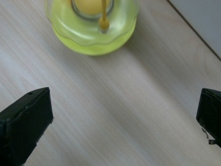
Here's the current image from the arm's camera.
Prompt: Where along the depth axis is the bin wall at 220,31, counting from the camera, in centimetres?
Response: 15.8 centimetres

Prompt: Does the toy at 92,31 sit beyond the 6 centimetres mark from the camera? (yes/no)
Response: yes

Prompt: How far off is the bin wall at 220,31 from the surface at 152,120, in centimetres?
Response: 12.3 centimetres

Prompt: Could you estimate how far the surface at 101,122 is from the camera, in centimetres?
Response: 18.0 centimetres

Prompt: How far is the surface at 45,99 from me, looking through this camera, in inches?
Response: 3.3 inches

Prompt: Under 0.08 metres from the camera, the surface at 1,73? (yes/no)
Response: no

